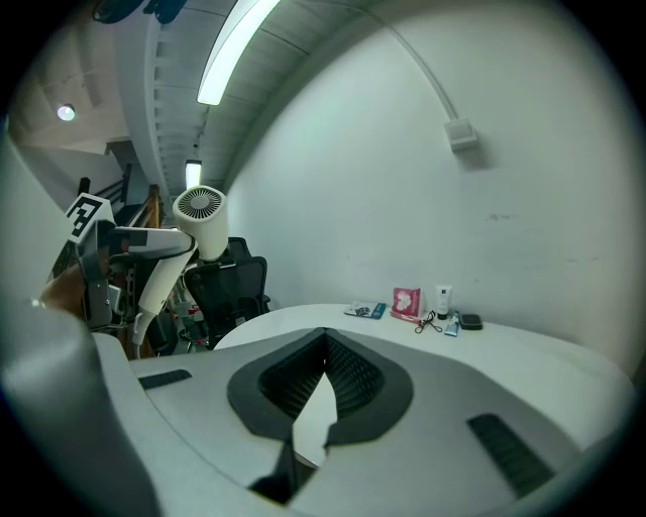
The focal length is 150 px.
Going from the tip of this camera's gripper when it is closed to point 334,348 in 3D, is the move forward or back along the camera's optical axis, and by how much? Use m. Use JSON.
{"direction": "back", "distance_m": 0.017}

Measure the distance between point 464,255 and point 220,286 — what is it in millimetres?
1174

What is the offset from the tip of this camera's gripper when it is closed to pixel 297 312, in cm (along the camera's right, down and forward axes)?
(-11.6, 20.3, 54.7)

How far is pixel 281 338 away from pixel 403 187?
1.904 ft

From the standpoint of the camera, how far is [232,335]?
0.49 metres

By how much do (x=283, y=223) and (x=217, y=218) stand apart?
94.1 cm

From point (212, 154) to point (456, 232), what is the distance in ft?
9.62

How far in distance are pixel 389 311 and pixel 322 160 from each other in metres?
0.78

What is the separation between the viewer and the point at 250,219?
1567 mm

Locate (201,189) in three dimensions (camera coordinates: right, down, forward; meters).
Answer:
(-0.167, -0.089, 0.163)

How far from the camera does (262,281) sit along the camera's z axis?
1016 mm

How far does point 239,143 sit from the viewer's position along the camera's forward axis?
5.645 ft

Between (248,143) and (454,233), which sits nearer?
(454,233)

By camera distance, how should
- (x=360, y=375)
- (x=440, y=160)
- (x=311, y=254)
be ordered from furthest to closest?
(x=311, y=254), (x=440, y=160), (x=360, y=375)

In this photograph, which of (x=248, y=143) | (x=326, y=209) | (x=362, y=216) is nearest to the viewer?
(x=362, y=216)

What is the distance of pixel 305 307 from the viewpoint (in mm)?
698

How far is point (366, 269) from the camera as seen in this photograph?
25.02 inches

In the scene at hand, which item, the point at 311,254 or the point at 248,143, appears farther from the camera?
the point at 248,143

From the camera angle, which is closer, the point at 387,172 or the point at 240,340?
the point at 240,340

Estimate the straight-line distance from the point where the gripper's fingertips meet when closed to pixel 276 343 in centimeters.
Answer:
3.4

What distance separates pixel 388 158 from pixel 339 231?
37.7cm

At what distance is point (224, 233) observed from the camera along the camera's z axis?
20.1 cm

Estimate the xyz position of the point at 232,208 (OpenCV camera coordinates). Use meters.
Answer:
(-1.471, -0.751, 2.169)

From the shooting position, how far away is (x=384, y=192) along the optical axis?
21.13 inches

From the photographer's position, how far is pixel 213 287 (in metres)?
0.79

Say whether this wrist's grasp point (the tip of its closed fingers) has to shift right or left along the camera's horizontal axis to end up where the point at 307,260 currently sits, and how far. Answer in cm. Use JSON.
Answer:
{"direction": "left", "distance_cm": 9.9}

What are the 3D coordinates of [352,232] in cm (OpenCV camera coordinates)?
(12.4, -10.1, 66.6)
